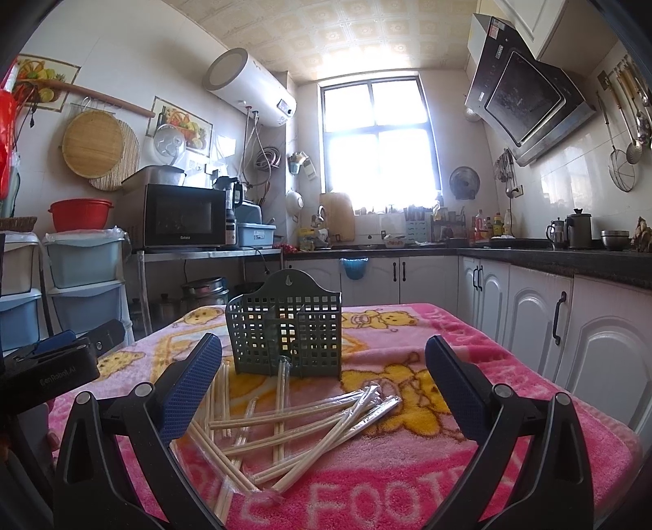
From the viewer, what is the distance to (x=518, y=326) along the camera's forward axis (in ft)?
2.022

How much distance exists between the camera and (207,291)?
1.128 m

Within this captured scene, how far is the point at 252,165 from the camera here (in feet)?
6.647

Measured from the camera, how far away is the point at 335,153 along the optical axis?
2.404 meters

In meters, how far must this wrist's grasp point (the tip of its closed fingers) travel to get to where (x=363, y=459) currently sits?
0.156

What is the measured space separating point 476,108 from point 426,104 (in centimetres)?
98.2

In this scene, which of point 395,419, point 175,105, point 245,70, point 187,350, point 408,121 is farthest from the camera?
point 408,121

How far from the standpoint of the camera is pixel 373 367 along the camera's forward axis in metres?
0.379

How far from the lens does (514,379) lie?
26.0 centimetres

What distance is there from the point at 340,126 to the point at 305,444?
2759 millimetres

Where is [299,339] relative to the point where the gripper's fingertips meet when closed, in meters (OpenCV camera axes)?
(-0.037, 0.068, 0.227)

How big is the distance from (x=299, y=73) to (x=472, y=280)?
2599 millimetres

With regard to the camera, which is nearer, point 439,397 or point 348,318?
point 439,397

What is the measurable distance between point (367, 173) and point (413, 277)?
1.227 meters

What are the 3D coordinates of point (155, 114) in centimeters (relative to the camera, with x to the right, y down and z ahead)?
(-100.7, -92.0, 102.7)

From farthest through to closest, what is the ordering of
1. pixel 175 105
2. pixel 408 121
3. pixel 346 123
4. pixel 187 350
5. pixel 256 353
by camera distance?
1. pixel 346 123
2. pixel 408 121
3. pixel 175 105
4. pixel 187 350
5. pixel 256 353

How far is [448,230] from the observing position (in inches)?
74.73

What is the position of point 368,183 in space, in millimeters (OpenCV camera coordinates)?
(432, -819, 2305)

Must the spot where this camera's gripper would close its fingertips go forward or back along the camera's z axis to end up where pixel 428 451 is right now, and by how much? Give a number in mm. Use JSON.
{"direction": "forward", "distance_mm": 48}

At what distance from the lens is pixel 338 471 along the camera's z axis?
168 mm

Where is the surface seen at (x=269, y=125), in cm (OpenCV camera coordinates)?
(-50.2, -133.3, 203.7)

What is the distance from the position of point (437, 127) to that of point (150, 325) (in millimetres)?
2654

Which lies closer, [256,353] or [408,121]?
[256,353]

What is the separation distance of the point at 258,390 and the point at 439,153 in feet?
7.811

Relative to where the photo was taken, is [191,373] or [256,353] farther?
[256,353]

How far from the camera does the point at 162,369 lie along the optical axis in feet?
1.167

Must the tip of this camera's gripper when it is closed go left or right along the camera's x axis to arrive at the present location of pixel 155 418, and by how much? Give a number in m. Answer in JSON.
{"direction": "left", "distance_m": 0.056}
